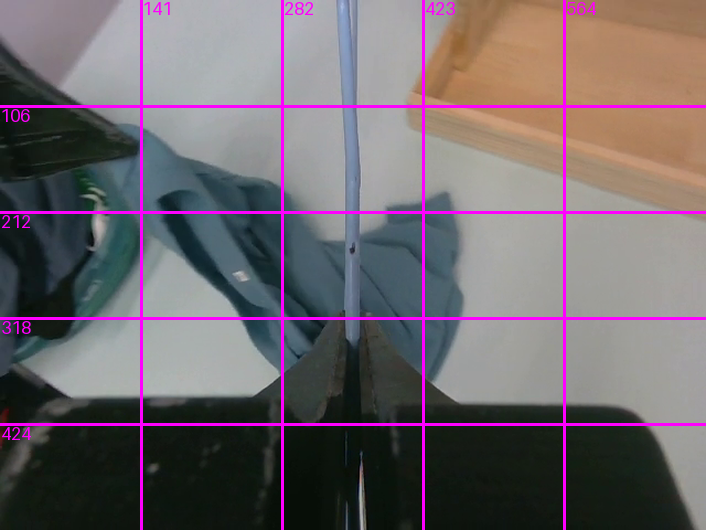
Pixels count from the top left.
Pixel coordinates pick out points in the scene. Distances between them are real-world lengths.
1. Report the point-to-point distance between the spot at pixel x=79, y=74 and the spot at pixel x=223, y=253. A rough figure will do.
Roughly 55 centimeters.
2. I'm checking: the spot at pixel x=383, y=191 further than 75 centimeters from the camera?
no
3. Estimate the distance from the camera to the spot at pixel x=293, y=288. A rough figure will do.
It's about 46 centimeters away.
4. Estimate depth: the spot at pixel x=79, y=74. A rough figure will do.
Roughly 69 centimeters from the viewpoint.
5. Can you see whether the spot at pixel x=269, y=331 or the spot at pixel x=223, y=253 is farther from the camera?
The farther one is the spot at pixel x=269, y=331.
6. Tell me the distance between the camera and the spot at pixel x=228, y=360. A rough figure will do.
Somewhere near 49 centimeters.
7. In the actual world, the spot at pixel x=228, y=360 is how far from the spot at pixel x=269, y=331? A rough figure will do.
Approximately 9 centimeters.
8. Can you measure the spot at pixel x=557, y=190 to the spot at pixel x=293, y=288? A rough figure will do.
It comes to 31 centimeters.
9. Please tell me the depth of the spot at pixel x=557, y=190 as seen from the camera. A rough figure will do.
Estimated at 48 centimeters.
